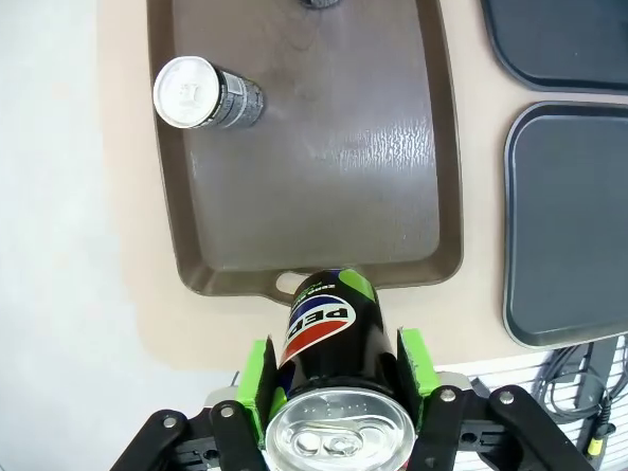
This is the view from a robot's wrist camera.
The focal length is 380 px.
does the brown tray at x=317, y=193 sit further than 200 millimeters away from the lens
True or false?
True.
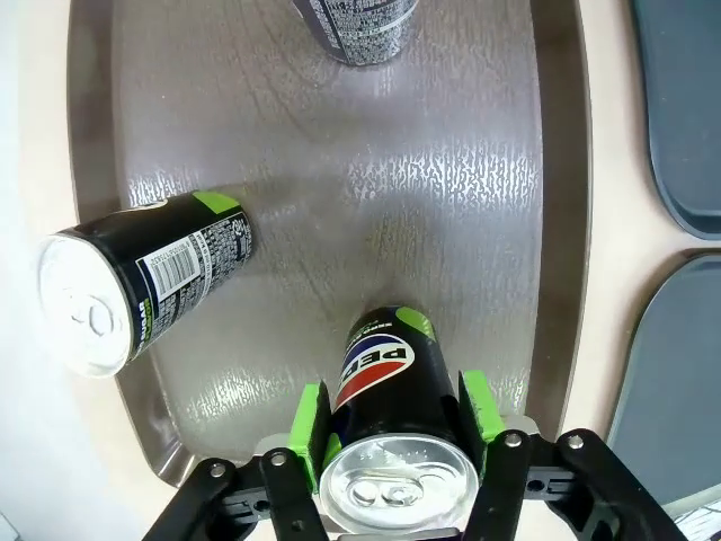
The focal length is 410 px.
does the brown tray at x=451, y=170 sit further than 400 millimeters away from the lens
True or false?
False.
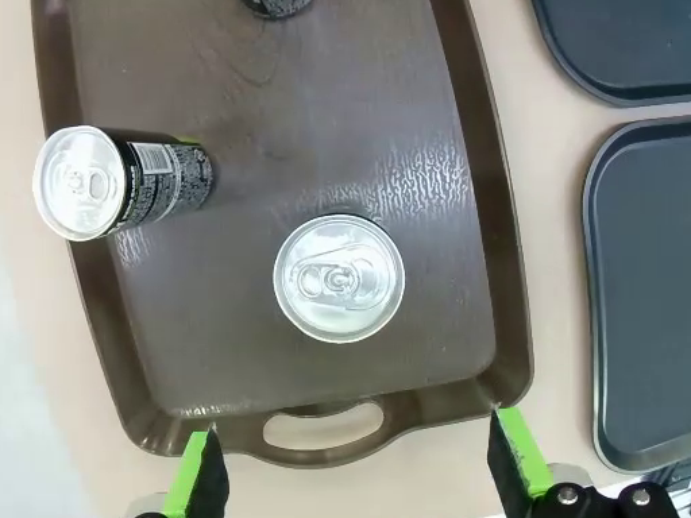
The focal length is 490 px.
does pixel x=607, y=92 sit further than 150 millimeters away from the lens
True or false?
True.
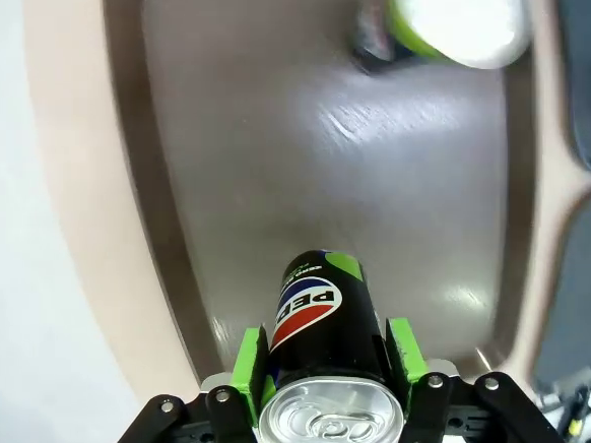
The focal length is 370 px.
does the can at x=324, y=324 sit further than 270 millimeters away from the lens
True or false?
False.
